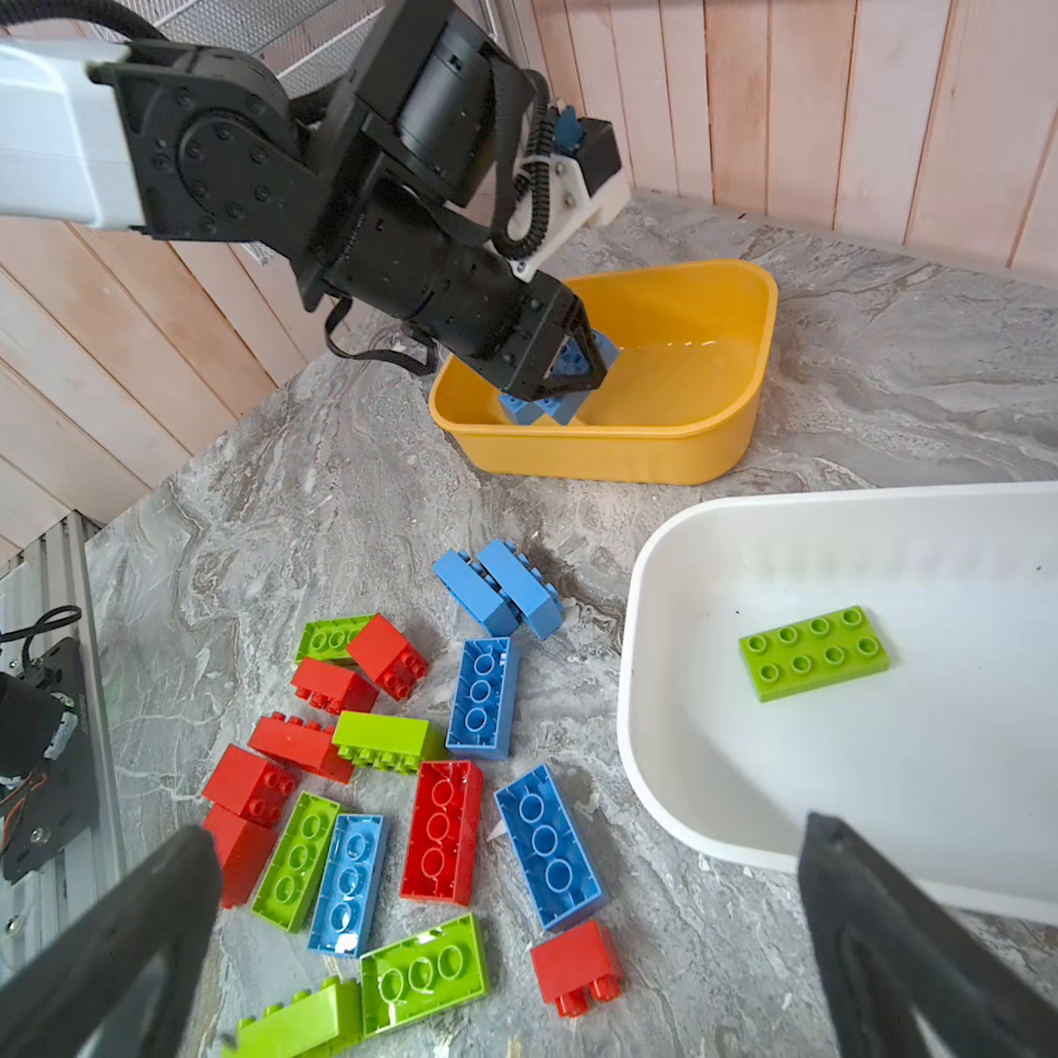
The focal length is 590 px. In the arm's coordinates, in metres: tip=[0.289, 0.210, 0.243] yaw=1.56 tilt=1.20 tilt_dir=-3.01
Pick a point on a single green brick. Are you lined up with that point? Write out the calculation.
Single green brick: at (815, 651)
Going straight down, the gripper lands at: (678, 983)
Gap right in the picture ≈ 0.098 m
Gap up in the picture ≈ 0.126 m
Picture right, in the arm's axes = (cos(yaw), sin(yaw)) = (cos(1.56), sin(1.56)) = (0.011, 1.000)
Picture up, in the arm's axes = (-sin(yaw), cos(yaw)) = (-1.000, 0.011)
Move = gap right × picture right + gap up × picture up = 0.098 × (0.011, 1.000) + 0.126 × (-1.000, 0.011) = (-0.125, 0.099) m
New position = tip + move = (0.289, 0.210) + (-0.125, 0.099) = (0.164, 0.309) m
Length of the move = √((-0.125)² + 0.099²) = 0.159 m
Lined up (within 0.02 m)? 0.159 ≥ 0.02, so no
